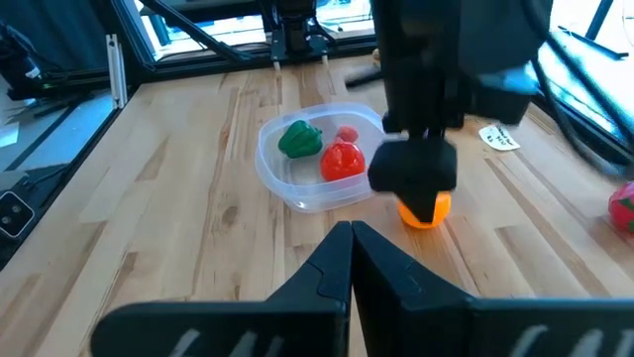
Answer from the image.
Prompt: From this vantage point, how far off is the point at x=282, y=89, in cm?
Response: 63.2 cm

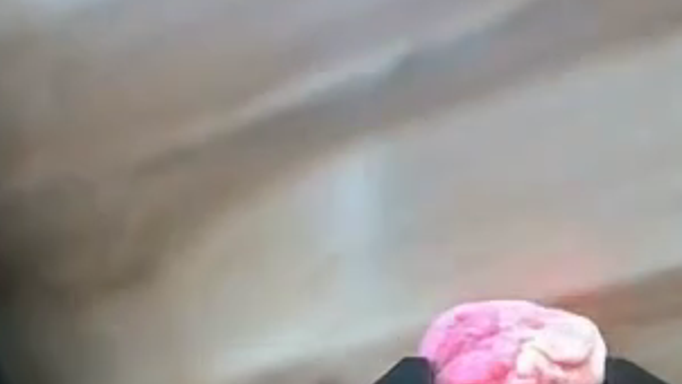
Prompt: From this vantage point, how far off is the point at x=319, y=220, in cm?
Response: 12.7 cm

